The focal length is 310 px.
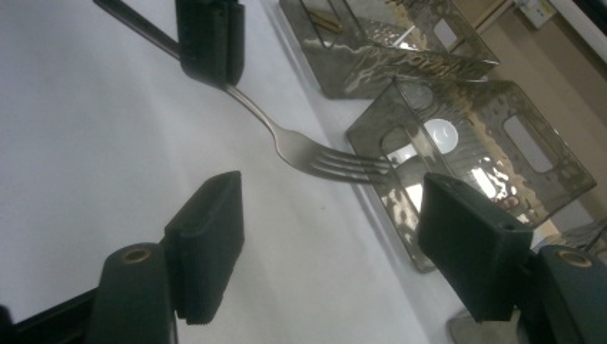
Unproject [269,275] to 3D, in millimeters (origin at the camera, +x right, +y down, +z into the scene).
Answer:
(-22, 68, 206)

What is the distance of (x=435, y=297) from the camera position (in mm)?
261

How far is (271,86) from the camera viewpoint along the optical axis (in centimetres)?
29.6

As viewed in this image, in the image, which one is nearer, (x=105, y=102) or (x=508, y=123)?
(x=105, y=102)

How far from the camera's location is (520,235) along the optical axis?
0.07 metres

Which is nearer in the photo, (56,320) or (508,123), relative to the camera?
(56,320)

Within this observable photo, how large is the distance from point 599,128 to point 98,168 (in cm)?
169.9

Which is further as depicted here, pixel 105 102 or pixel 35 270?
pixel 105 102

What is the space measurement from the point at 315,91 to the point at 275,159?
0.11 meters

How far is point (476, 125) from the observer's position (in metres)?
0.44

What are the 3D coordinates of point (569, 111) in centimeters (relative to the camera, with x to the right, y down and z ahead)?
(114.6, -26.5, 133.0)

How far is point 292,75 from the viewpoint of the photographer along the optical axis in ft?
1.05

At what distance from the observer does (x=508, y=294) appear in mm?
70

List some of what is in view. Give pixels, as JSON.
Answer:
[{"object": "fork tines", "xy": [337, 164]}]

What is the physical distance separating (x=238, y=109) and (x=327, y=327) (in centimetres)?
18.1

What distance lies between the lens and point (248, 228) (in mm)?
215

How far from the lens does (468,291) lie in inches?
3.02

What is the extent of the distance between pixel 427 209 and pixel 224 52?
11.8 centimetres
